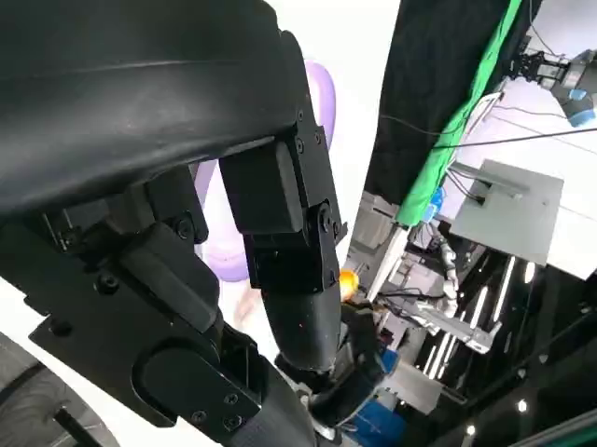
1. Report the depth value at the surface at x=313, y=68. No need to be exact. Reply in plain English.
Somewhere near 14 in.
